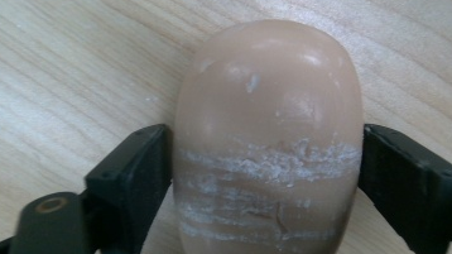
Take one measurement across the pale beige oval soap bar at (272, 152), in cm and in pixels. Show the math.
Actual span ≈ 5.3 cm
Endpoints: (174, 152), (360, 152)
Span in pixels = 360 - 174 = 186 px
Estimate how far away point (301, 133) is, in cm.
7.1
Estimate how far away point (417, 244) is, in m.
0.070
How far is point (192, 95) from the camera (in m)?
0.075
